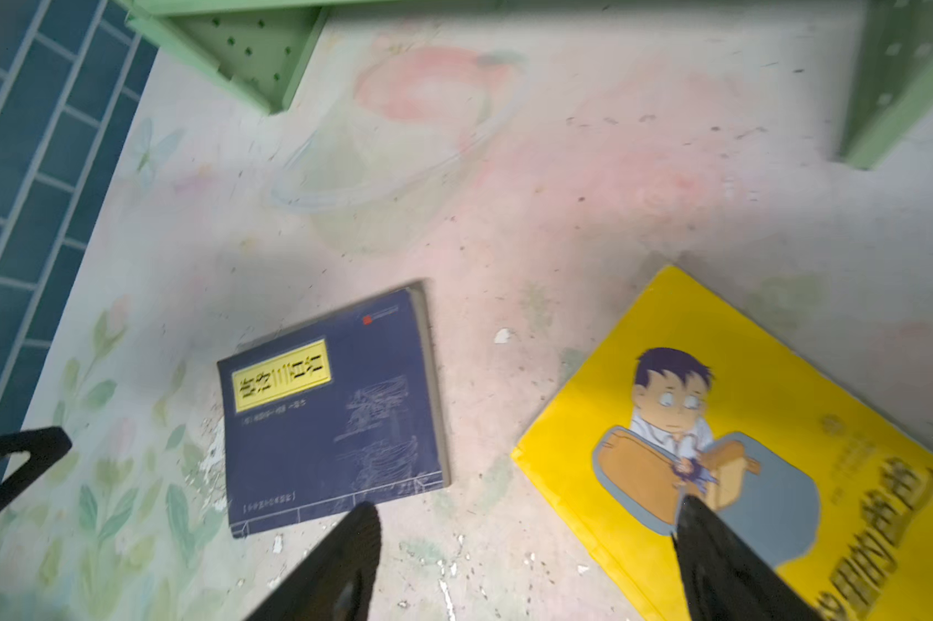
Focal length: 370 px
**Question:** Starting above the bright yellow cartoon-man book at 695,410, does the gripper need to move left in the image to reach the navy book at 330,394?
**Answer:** yes

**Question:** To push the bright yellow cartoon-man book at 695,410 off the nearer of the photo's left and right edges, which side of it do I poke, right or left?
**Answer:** left

